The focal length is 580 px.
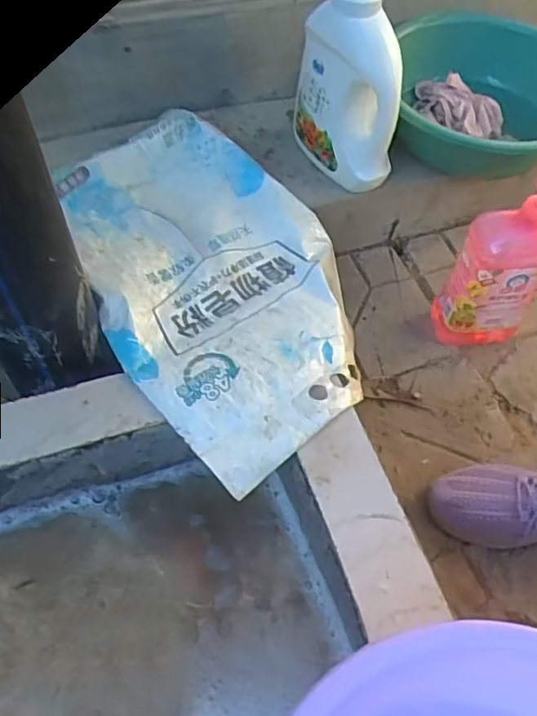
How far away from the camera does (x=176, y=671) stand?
60.0 cm

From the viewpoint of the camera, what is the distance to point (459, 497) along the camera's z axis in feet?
2.199

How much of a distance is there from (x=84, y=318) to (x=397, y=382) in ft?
1.415

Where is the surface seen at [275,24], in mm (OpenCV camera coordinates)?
(11, -527, 910)

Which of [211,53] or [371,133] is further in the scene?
[211,53]

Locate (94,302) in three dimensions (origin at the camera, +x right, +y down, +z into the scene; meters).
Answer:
(-0.206, -0.066, 0.680)

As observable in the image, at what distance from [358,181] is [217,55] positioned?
1.032 feet

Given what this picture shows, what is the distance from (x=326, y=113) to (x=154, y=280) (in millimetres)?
341

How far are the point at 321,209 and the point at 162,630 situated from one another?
23.56 inches

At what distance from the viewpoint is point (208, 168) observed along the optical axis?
33.02 inches

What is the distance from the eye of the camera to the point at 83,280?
64.2 centimetres

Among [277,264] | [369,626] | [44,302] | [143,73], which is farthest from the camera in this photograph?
[143,73]

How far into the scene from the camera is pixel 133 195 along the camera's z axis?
0.794 m

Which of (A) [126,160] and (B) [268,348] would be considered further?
(A) [126,160]

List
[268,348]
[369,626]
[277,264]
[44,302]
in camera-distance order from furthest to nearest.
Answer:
1. [277,264]
2. [268,348]
3. [44,302]
4. [369,626]

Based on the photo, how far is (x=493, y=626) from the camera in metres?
0.396

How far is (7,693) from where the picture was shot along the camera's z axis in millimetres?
587

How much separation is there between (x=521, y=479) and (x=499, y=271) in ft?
0.834

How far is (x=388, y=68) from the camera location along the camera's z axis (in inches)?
29.52

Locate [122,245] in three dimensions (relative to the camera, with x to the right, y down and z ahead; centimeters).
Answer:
(-19.4, -15.1, 76.7)

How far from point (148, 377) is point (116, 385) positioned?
3.7cm

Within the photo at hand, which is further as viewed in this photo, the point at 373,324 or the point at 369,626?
the point at 373,324

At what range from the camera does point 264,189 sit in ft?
2.713
